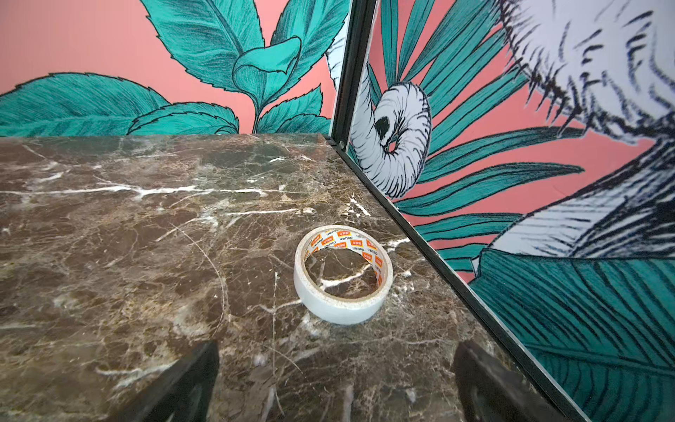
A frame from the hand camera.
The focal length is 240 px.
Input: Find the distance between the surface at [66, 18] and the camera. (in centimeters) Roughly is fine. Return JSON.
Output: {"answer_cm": 30}
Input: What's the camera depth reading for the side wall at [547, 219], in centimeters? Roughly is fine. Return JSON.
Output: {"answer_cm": 23}
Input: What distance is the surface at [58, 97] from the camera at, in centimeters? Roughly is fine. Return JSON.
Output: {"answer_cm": 33}
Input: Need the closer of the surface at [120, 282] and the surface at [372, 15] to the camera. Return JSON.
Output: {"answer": "surface at [120, 282]"}
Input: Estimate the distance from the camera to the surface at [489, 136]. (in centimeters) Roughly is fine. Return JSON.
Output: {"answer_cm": 27}
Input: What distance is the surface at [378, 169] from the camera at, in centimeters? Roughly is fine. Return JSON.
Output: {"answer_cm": 46}
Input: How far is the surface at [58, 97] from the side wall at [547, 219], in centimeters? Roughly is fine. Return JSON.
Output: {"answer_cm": 62}
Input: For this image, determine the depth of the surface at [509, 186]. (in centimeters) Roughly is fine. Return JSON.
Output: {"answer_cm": 25}
